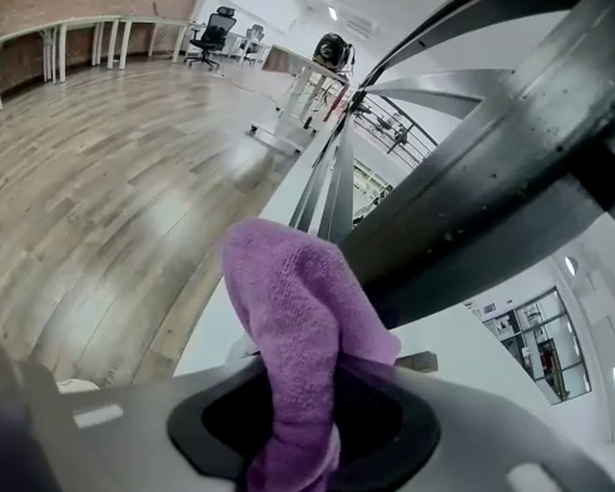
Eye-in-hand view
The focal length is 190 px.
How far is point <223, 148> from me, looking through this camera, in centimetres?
124.5 cm
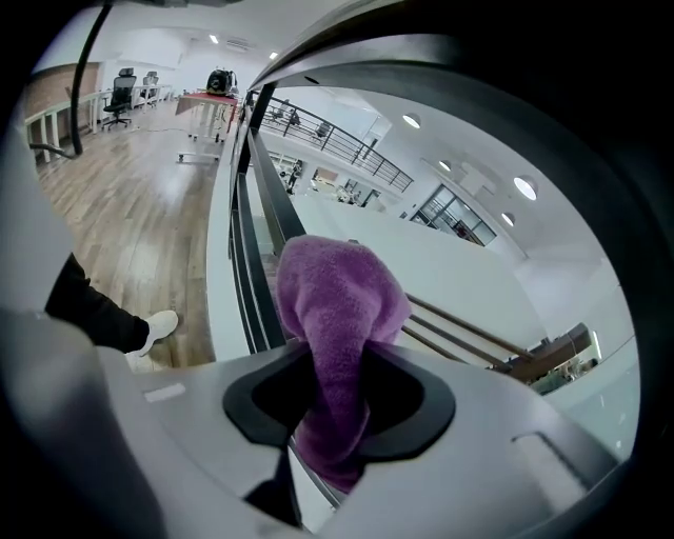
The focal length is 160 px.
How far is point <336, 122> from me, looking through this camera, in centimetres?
586.8 cm
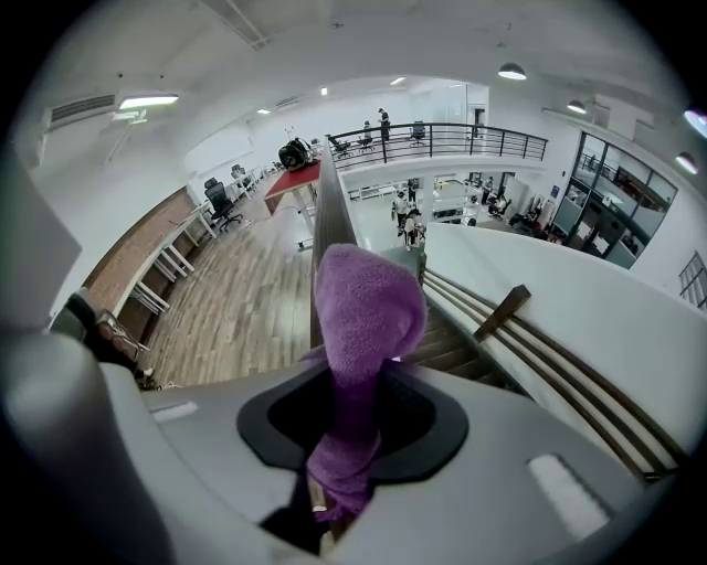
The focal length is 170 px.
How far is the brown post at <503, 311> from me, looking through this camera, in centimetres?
136.0 cm
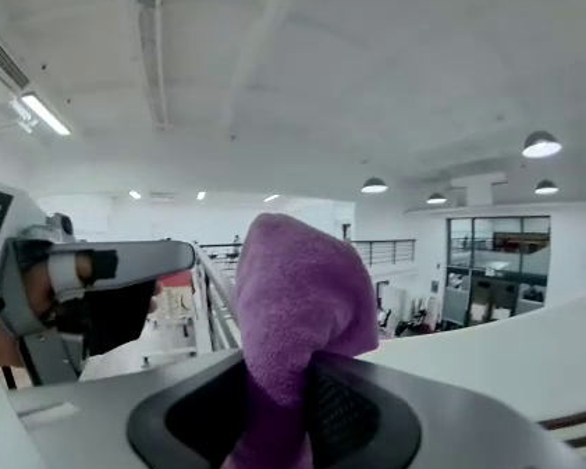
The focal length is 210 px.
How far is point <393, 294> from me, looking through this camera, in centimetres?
790.7 cm
